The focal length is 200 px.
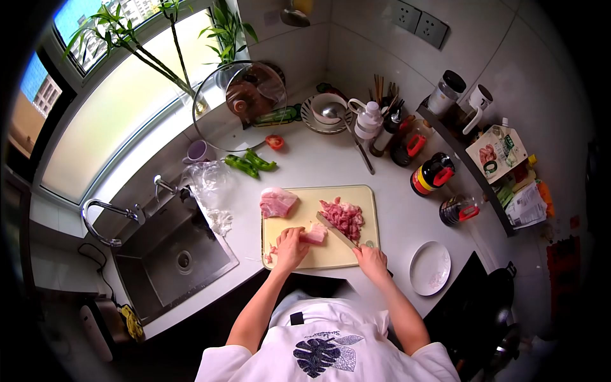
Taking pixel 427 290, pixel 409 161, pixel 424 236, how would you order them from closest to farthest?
pixel 427 290, pixel 424 236, pixel 409 161

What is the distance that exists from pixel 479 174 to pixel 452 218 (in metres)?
0.250

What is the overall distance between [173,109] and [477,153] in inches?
42.24

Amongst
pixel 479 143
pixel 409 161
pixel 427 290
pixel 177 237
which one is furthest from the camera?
pixel 177 237

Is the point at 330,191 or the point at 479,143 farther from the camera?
the point at 330,191

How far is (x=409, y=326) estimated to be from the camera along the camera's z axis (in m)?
0.315

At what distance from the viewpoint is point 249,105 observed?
71.1 centimetres

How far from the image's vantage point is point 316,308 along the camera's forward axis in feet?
1.364

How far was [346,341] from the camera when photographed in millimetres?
247

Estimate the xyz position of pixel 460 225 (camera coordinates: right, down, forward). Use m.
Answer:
(0.658, 0.154, 0.606)

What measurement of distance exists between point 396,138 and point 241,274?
73.5 cm

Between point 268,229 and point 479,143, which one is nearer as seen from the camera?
point 479,143

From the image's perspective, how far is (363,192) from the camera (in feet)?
2.191

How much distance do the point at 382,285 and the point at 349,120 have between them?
58.6 centimetres

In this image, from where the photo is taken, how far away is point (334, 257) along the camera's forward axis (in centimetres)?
59.5

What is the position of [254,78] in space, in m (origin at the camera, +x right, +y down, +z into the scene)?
(-0.162, -0.380, 0.591)

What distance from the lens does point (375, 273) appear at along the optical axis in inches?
17.57

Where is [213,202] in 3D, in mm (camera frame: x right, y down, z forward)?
(-317, 53, 659)

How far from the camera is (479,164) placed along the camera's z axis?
36.4 cm

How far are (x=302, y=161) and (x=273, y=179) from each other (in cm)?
12.8

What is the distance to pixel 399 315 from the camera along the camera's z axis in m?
0.350

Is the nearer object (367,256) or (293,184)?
(367,256)

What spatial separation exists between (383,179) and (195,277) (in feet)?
3.111
